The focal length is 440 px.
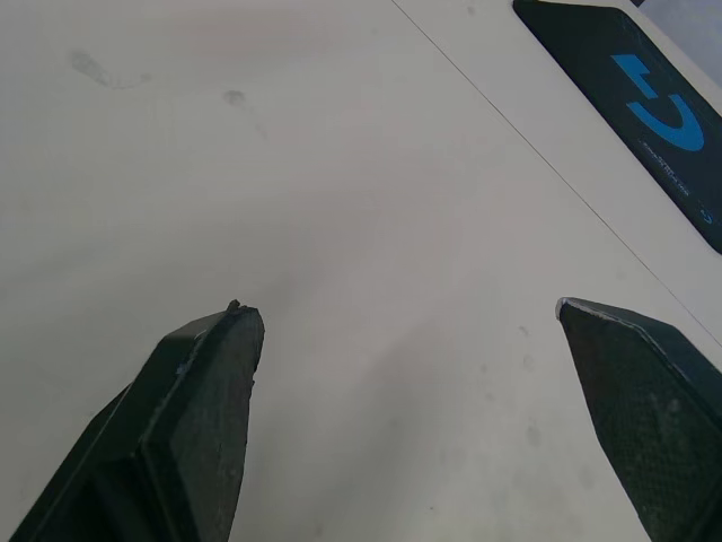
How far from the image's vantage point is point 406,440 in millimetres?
139

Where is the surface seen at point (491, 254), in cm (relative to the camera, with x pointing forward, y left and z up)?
(20.0, -5.9, 0.6)

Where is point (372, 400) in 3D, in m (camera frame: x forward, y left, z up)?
(0.144, -0.004, -0.042)

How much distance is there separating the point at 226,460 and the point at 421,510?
83 millimetres

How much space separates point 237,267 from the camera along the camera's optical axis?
141 mm

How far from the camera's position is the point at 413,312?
0.166 meters

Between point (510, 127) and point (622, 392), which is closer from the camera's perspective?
point (622, 392)

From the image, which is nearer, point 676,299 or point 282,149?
point 282,149

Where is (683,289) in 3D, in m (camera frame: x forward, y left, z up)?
(0.265, -0.194, -0.012)

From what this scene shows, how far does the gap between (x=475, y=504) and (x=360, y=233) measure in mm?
101

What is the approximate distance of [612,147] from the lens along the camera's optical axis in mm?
318

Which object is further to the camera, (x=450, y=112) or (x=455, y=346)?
(x=450, y=112)

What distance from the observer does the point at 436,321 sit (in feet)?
0.554

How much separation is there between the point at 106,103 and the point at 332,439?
0.134 m

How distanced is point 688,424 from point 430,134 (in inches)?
7.34

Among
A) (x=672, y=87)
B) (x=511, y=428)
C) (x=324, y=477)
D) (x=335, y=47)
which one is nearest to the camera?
(x=324, y=477)

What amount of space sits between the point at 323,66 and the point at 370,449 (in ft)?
0.563

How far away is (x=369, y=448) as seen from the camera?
0.435 ft

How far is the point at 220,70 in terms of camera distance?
0.181 meters

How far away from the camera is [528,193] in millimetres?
241

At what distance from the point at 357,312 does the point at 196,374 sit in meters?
0.092

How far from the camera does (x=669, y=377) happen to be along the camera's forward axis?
0.213ft

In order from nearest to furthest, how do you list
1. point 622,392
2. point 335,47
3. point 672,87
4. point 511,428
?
1. point 622,392
2. point 511,428
3. point 335,47
4. point 672,87
